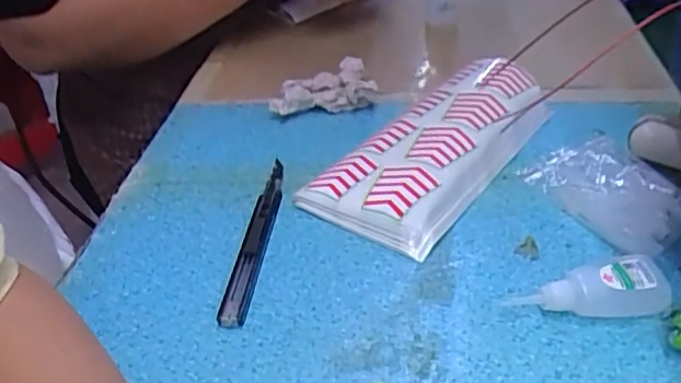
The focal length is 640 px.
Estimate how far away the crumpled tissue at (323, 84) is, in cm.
55.9
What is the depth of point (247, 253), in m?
0.416
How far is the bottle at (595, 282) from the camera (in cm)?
34.9
